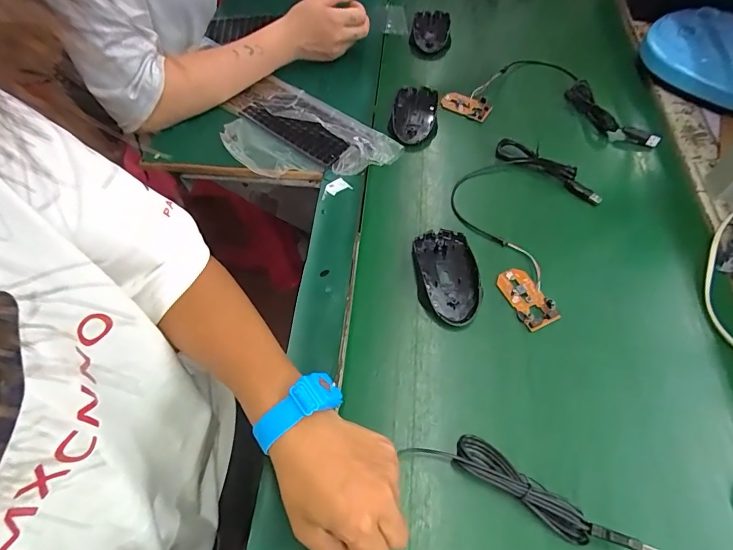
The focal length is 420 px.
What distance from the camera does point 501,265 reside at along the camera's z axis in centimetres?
45.9

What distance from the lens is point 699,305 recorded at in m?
0.431

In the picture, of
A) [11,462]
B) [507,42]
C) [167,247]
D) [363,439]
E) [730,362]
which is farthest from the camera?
[507,42]

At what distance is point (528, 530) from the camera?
13.40 inches

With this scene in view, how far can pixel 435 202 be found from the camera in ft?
1.659

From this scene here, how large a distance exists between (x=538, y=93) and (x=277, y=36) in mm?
401

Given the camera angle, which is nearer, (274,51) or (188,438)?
(188,438)

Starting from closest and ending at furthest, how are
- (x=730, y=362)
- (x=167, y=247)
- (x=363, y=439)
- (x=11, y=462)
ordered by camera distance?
(x=11, y=462) → (x=363, y=439) → (x=167, y=247) → (x=730, y=362)

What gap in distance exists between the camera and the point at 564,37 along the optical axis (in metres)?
0.807

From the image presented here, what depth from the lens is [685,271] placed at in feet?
1.477

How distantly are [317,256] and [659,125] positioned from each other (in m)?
0.524

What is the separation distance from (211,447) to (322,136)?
407 mm

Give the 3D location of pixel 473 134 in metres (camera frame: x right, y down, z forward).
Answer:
(0.151, -0.199, 0.589)

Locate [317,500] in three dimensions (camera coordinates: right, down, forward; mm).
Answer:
(-32, 149, 276)

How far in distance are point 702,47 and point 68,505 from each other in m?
0.895

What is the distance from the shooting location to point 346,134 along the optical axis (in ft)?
1.765

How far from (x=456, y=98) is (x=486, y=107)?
0.145 feet

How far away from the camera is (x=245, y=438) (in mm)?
506

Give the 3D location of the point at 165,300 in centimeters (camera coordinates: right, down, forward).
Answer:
(-17.4, 2.2, 36.0)

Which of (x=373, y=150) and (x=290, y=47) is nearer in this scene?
(x=373, y=150)

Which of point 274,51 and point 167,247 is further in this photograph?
point 274,51

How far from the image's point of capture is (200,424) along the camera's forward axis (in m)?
0.427

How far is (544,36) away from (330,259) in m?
0.677
